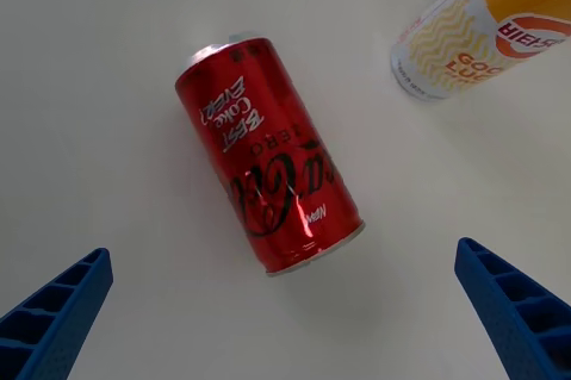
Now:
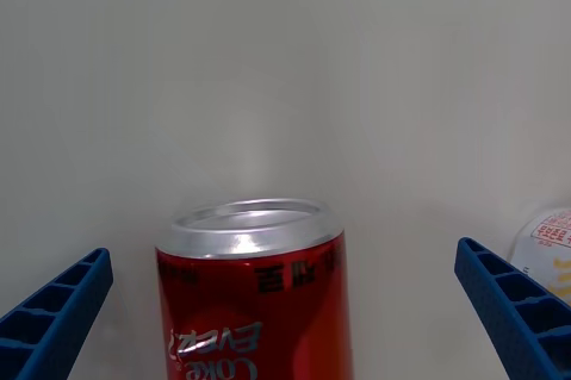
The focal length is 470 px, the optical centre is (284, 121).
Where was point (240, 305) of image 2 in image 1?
[227, 73]
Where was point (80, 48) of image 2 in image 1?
[90, 20]
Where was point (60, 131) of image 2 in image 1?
[95, 68]
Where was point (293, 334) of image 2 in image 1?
[260, 79]
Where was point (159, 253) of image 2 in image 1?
[178, 80]
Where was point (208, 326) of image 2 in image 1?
[217, 94]
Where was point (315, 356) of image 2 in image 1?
[276, 90]
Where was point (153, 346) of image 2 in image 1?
[196, 173]
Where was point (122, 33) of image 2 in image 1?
[110, 6]
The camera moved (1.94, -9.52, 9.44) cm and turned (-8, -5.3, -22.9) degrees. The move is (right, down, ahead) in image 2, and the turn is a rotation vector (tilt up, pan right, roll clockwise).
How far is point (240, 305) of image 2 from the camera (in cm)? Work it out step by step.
Match in image 1: (227, 73)
Lens distortion: small
Corrected for the turn = (227, 73) rotated by (8, 5.3, 22.9) degrees = (306, -3)
Disparity in y = -3 - 305 = -308 px
Pixels from centre = -3 - 121 = -124 px
Depth = (focal length · move down - pixels from centre · move ahead) / disparity = (470 · (-9.52) - (-124) · 9.44) / (-308) = (-4474.4 - (-1170.56)) / (-308) = -3303.84 / (-308) = 10.7 cm
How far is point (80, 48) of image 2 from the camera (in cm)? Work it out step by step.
Match in image 1: (90, 20)
Lens distortion: small
Corrected for the turn = (90, 20) rotated by (8, 5.3, 22.9) degrees = (198, -107)
Disparity in y = -107 - 48 = -155 px
Pixels from centre = -107 - 121 = -228 px
Depth = (focal length · move down - pixels from centre · move ahead) / disparity = (470 · (-9.52) - (-228) · 9.44) / (-155) = (-4474.4 - (-2152.32)) / (-155) = -2322.08 / (-155) = 15.0 cm
